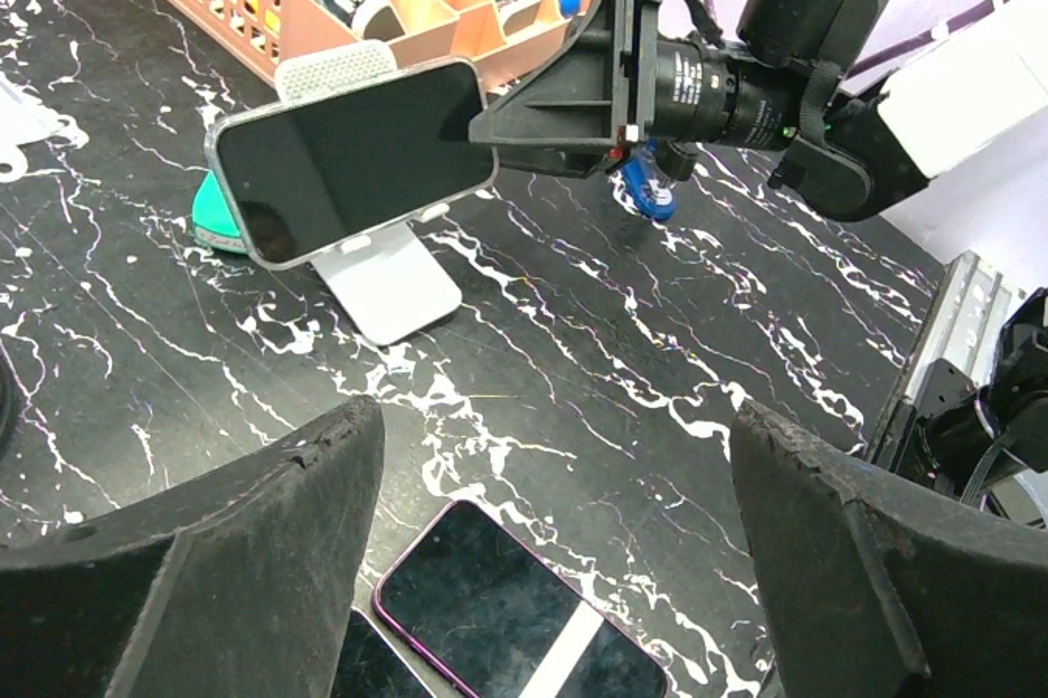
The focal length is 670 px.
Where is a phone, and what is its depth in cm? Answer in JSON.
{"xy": [342, 163], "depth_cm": 33.9}
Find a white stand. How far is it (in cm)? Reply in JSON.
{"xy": [387, 279], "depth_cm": 41.2}
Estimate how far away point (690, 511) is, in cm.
40.8
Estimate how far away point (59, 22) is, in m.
0.442
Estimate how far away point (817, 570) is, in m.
0.098
